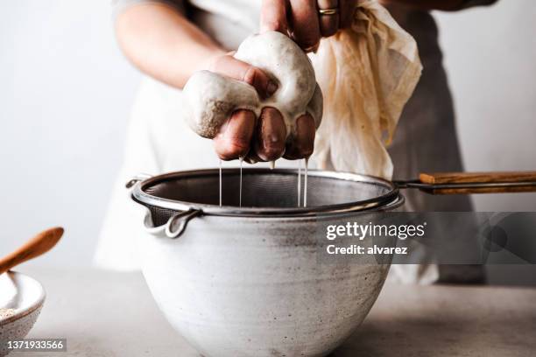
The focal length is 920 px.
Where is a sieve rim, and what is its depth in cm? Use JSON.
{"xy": [268, 213], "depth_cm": 65.7}
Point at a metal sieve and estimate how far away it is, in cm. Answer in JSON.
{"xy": [256, 194], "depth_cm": 87.3}
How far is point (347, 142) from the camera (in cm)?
92.7
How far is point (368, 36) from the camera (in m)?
0.882
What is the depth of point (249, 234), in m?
0.660
